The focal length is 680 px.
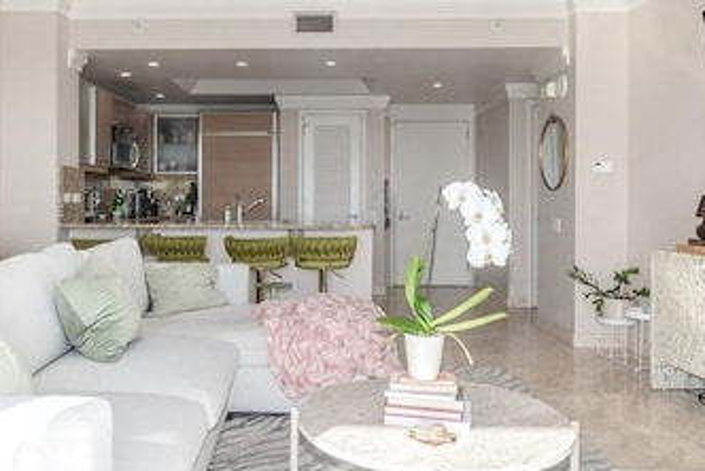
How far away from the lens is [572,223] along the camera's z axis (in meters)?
5.40

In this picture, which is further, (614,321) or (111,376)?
(614,321)

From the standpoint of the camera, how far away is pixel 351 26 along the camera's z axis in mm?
5197

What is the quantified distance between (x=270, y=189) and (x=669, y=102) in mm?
4574

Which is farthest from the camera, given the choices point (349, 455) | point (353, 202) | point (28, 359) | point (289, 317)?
point (353, 202)

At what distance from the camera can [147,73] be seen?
614 cm

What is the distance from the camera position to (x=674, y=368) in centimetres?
420

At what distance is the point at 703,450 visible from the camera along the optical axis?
3.25 meters

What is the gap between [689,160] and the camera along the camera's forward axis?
14.8 ft

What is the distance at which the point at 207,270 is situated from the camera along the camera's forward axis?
384 centimetres

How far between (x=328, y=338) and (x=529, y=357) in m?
2.19

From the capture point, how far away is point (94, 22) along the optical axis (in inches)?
200

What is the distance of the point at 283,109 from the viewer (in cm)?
797

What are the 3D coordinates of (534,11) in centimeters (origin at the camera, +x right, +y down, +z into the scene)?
(138, -172, 521)

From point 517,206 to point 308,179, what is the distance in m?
2.40

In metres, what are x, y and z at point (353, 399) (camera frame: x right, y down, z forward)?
(0.00, 0.56, 2.36)

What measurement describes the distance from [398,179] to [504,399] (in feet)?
21.3

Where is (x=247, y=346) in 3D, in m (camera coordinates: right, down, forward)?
(-0.52, 0.54, 3.30)

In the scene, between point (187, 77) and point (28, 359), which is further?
point (187, 77)

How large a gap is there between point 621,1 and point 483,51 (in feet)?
3.41

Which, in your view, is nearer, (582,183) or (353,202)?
(582,183)

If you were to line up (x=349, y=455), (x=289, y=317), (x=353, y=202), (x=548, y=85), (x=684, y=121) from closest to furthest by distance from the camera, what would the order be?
(x=349, y=455)
(x=289, y=317)
(x=684, y=121)
(x=548, y=85)
(x=353, y=202)

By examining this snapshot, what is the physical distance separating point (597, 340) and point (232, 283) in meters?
2.92
